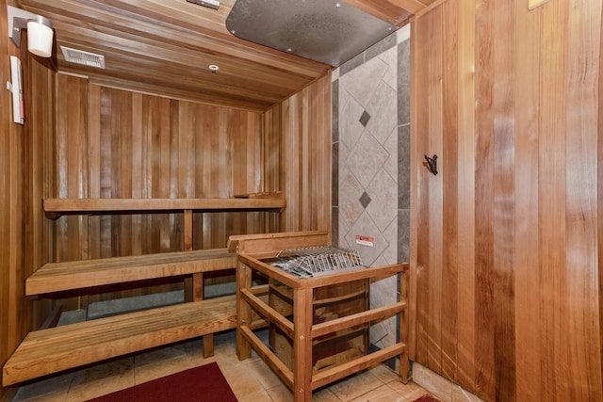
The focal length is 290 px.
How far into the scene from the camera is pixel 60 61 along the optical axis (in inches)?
85.8

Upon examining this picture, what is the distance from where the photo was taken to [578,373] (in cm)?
107

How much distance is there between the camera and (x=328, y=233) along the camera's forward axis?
2268 mm

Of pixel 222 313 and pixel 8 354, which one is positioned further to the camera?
pixel 222 313

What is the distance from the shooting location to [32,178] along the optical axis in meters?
1.77

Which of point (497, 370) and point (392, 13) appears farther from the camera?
point (392, 13)

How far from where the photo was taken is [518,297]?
1.24m

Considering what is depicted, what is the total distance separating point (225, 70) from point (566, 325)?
8.29 ft

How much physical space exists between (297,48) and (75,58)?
1.64 meters

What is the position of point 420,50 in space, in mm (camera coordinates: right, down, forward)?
(670, -848, 1619)

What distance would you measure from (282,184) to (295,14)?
5.29 feet

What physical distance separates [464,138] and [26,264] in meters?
2.53

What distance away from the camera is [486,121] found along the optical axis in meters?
1.33

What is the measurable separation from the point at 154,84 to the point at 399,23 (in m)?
2.09

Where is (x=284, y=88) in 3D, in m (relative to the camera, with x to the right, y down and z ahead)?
(-0.16, -1.04, 2.64)

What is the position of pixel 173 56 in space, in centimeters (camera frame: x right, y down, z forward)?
(-92, -104, 207)

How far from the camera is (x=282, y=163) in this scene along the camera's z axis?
2945mm

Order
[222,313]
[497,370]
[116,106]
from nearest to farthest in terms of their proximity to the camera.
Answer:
[497,370] → [222,313] → [116,106]

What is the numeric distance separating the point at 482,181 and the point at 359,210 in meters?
0.82

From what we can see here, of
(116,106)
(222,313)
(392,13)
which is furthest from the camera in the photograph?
(116,106)

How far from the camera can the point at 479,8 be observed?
4.44ft

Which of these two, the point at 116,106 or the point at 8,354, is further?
the point at 116,106

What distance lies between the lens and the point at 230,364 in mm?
1914
